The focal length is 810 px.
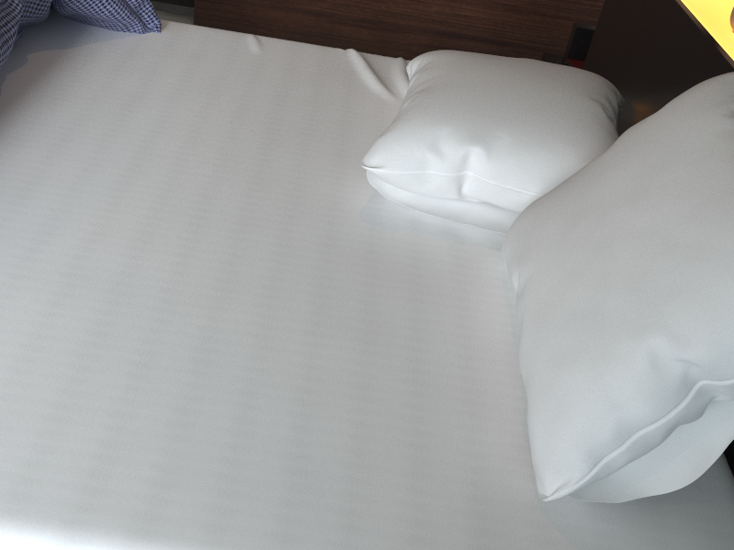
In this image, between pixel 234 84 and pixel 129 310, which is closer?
pixel 129 310

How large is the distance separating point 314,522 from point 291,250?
0.49 meters

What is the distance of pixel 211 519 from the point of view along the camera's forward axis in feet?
2.89

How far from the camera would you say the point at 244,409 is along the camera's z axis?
3.30 ft

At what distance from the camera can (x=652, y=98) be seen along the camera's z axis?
63.3 inches

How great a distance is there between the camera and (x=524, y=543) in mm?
928

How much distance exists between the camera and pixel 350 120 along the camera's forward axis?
1.67 m

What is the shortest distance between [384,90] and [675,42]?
0.61m

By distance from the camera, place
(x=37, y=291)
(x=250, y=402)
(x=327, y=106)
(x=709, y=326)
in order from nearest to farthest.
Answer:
1. (x=709, y=326)
2. (x=250, y=402)
3. (x=37, y=291)
4. (x=327, y=106)

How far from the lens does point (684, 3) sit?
5.11 feet

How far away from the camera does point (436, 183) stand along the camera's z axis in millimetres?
1377

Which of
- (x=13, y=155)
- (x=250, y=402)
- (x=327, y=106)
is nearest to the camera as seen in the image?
(x=250, y=402)

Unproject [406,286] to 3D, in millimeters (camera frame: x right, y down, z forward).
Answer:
(60, 18, 1256)

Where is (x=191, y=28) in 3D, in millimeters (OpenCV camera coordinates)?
(-430, -605, 1932)

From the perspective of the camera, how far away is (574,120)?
140 cm

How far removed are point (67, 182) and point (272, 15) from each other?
6.18 feet

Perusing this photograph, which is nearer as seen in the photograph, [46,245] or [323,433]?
[323,433]

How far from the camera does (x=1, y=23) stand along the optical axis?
142cm

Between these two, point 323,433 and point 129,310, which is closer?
point 323,433

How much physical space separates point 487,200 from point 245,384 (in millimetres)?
574

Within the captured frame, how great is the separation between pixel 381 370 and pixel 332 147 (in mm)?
606

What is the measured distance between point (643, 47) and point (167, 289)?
3.72ft

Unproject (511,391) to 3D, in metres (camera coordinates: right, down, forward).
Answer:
(0.19, 0.16, 1.11)
